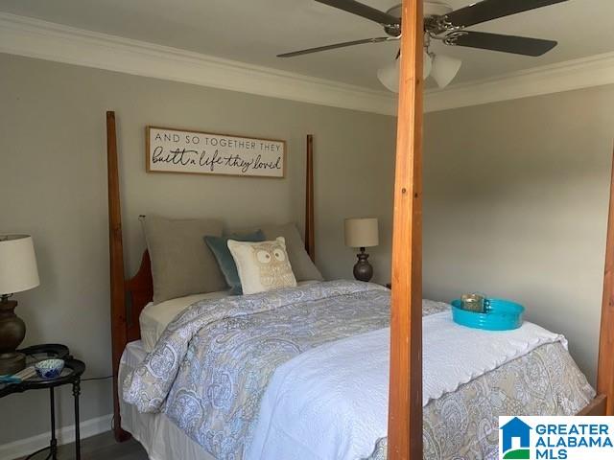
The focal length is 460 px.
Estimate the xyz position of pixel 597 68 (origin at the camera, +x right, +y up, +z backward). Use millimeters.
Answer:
(1965, 1094, -3105)

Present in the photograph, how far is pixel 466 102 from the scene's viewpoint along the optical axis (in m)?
3.88

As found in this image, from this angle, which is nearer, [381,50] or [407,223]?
[407,223]

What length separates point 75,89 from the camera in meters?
2.60

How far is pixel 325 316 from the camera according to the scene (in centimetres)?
222

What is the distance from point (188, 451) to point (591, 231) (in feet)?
9.65

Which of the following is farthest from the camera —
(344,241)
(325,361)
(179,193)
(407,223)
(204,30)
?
(344,241)

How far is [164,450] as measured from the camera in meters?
2.21

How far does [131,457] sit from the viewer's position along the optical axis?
2488 millimetres

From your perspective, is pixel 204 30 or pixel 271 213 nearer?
pixel 204 30

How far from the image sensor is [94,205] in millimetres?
2686

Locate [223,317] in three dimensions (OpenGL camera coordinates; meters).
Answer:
(-0.40, -0.42, -2.18)

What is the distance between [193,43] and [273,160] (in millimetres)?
1013

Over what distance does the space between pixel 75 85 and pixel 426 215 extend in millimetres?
3031

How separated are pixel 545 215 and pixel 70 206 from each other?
3236 mm

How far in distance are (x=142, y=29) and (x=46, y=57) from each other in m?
0.54

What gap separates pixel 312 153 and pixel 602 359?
247 centimetres

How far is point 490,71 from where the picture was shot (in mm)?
3443

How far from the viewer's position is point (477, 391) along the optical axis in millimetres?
1587

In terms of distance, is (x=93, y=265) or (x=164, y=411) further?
(x=93, y=265)

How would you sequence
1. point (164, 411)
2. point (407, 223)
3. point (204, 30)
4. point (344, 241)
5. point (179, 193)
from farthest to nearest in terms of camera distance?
point (344, 241)
point (179, 193)
point (204, 30)
point (164, 411)
point (407, 223)

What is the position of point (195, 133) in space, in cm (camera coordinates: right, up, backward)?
(-74, 64, -303)

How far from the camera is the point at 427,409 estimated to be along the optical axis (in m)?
1.43
